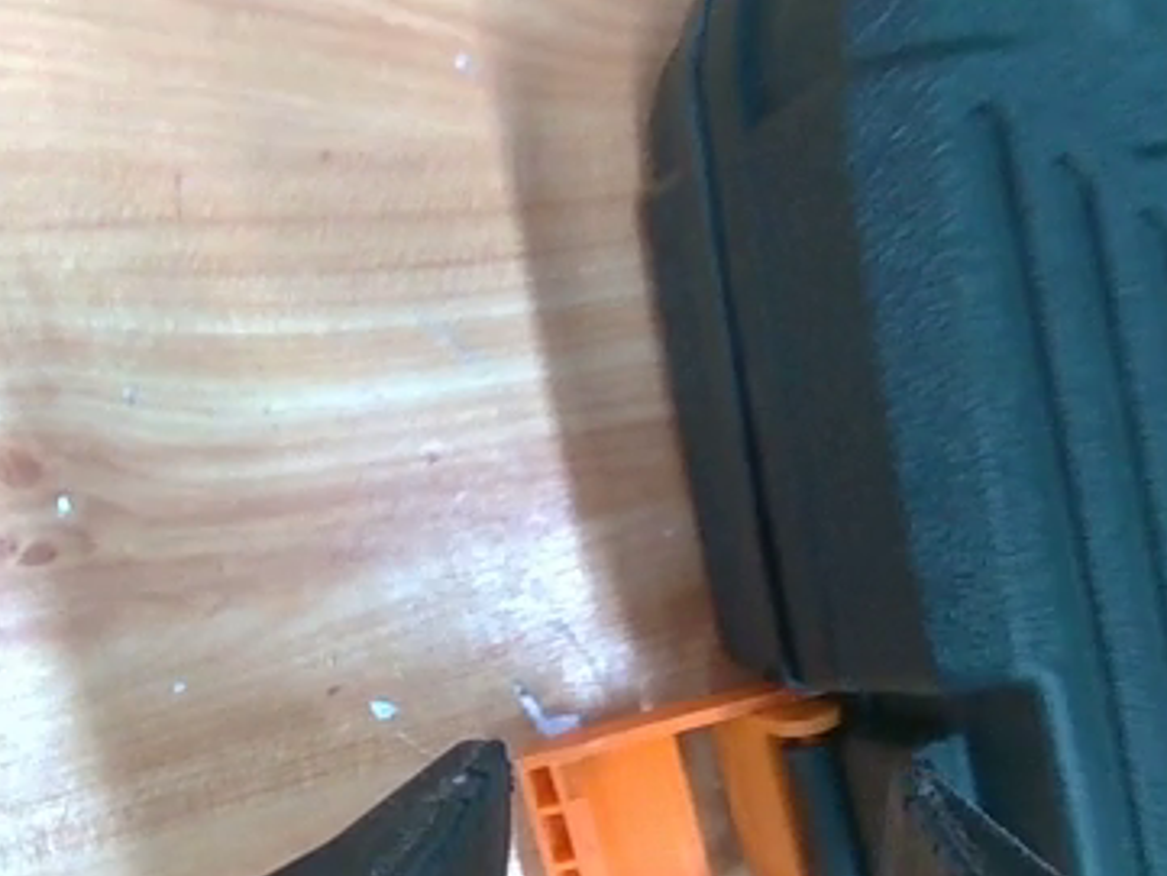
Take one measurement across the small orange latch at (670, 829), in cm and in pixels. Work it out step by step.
Actual size ~ 3.9 cm
Opposite edges: (538, 859), (793, 802)
Apparent size = sqrt((793 - 538)**2 + (859 - 802)**2) = 261 px
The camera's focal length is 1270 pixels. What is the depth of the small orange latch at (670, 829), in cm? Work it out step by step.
Distance = focal length * actual size / apparent size = 1270 * 3.9 / 261 = 19.0 cm
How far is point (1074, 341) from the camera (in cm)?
15.5
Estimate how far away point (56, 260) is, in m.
0.16
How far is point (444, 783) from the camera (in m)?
0.13
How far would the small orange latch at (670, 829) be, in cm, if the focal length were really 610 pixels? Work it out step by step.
Distance = focal length * actual size / apparent size = 610 * 3.9 / 261 = 9.1 cm
